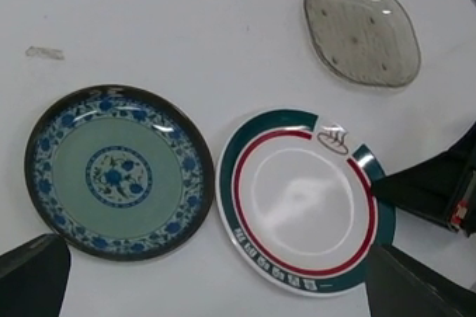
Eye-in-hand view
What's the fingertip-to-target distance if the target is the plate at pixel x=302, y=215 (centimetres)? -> roughly 35.6 cm
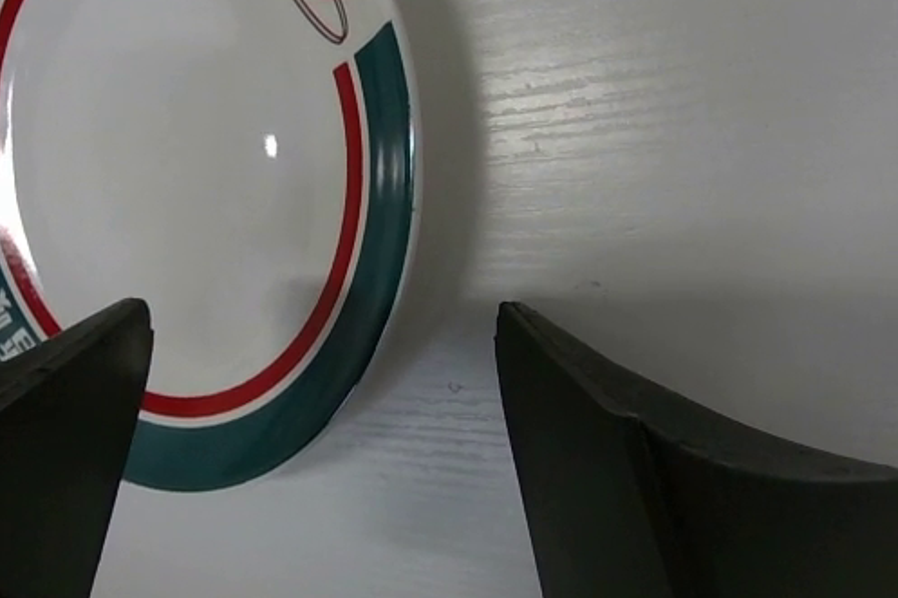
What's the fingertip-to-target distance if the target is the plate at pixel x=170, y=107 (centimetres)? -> roughly 7.6 cm
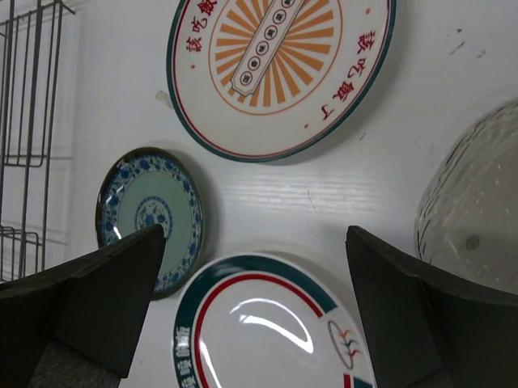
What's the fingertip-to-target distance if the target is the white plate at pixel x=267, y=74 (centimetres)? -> roughly 16.7 cm
